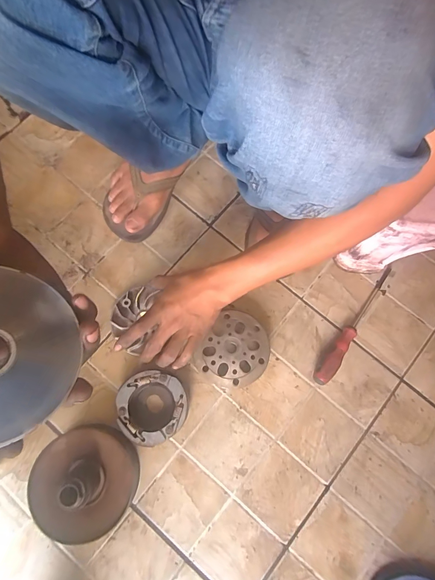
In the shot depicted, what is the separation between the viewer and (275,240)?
411mm

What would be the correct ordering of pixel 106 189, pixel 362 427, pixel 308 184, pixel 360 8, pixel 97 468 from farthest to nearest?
pixel 106 189 > pixel 362 427 > pixel 97 468 > pixel 308 184 > pixel 360 8

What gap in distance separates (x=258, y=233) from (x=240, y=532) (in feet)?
1.459

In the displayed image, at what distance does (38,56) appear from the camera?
218mm

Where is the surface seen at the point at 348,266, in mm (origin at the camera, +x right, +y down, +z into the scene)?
(220, -39, 552)

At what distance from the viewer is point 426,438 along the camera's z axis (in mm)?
504

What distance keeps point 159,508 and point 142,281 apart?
13.44 inches

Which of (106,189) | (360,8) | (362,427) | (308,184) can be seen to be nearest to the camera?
(360,8)

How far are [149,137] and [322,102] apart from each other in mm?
316

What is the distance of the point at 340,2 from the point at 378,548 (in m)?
0.617

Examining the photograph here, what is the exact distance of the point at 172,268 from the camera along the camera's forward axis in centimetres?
55.9

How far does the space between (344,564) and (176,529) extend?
24.2 cm

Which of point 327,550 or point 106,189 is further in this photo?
point 106,189

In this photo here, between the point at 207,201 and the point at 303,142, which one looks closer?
the point at 303,142

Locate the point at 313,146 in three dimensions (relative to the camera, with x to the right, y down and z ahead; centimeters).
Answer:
(4.7, -7.0, 16.2)

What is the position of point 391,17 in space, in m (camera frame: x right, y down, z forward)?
(0.072, -0.113, 0.136)

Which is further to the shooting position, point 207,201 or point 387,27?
point 207,201

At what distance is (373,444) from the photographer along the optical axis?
50.1 cm

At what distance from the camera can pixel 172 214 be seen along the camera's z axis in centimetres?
58.2

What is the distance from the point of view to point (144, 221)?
1.795ft

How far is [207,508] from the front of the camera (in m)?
0.477

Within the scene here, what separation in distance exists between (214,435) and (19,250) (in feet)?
1.258

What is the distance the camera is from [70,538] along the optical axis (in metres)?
0.426
